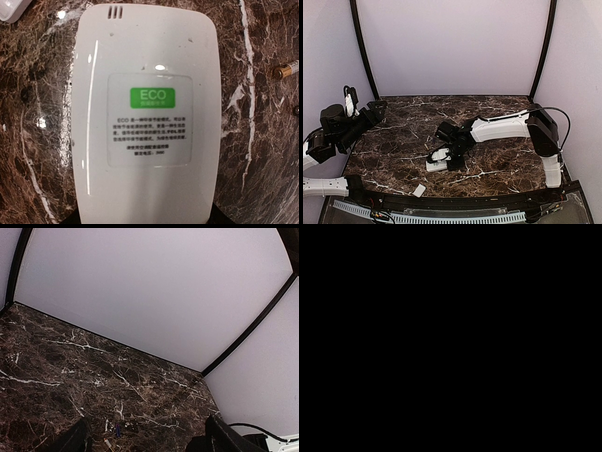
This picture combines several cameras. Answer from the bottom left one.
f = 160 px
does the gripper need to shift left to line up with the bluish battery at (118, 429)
yes

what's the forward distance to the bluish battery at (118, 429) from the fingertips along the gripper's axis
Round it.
about 20 cm

